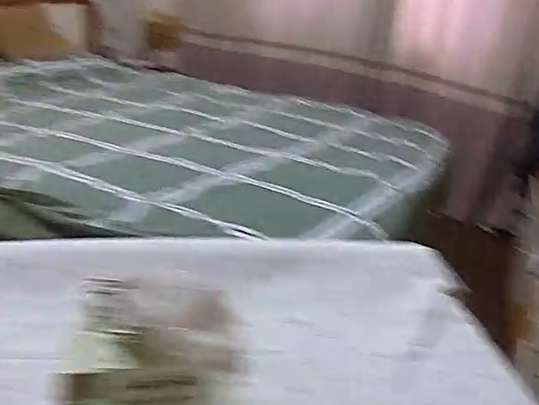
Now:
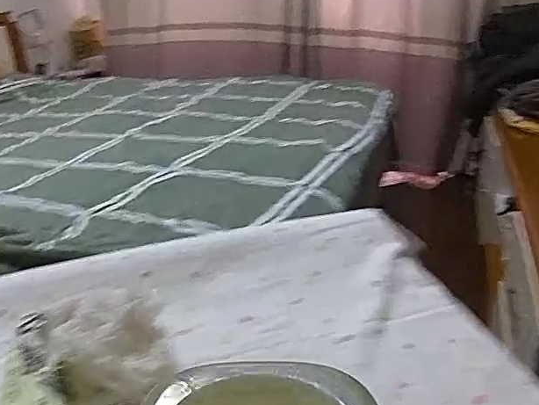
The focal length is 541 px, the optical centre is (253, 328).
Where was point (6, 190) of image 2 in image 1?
[63, 162]
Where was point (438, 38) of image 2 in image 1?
[502, 94]
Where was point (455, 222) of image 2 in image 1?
[488, 274]
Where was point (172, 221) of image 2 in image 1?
[221, 222]
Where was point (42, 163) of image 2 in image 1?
[102, 144]
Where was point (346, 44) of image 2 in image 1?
[413, 85]
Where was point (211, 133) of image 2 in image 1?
[268, 146]
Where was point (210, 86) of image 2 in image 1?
[274, 101]
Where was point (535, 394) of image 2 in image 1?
out of view
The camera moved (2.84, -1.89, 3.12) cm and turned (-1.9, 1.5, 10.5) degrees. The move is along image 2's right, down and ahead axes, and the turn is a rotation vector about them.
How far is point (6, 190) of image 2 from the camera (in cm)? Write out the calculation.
In image 1: (63, 162)
Lens distortion: too large to triangulate
Estimated depth ≈ 122.9 cm
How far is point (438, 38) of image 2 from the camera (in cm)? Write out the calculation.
In image 1: (502, 94)
Lens distortion: too large to triangulate
Estimated depth ≈ 250.4 cm
